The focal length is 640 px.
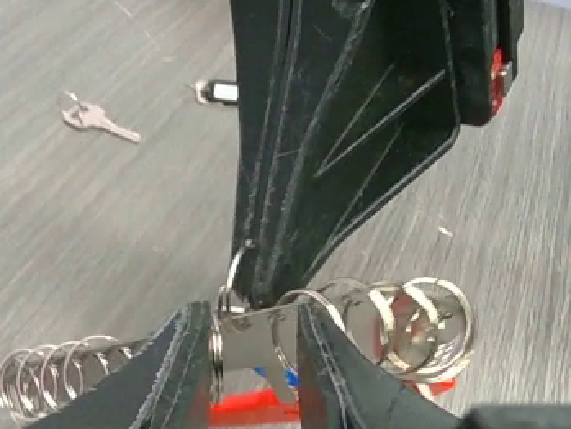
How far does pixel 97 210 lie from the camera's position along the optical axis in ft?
1.135

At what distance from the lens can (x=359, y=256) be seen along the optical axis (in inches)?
13.57

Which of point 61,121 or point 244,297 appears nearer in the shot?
point 244,297

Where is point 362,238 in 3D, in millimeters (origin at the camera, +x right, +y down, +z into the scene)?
(42, 13, 355)

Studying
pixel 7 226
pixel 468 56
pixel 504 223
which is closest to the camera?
pixel 468 56

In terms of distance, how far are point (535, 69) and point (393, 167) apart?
38.2 centimetres

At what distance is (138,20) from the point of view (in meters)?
0.493

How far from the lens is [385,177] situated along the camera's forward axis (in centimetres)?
18.5

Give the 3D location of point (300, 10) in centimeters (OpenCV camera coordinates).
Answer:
(0.3, -4.7, 14.9)

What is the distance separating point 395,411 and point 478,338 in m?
0.247

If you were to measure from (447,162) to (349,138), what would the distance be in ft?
0.855

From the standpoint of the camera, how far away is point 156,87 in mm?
433

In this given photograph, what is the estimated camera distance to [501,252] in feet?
1.181

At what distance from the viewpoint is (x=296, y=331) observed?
0.154 metres

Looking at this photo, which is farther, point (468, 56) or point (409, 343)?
point (468, 56)

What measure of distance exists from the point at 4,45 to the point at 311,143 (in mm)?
371

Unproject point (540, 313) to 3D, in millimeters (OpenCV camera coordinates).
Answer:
(131, 51, 331)

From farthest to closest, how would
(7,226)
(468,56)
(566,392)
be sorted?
(7,226)
(566,392)
(468,56)

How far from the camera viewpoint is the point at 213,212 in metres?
0.355

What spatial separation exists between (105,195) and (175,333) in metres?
0.248

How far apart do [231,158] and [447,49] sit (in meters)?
0.233

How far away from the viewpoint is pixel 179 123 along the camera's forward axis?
408 mm

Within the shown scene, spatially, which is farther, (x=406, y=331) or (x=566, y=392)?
(x=566, y=392)
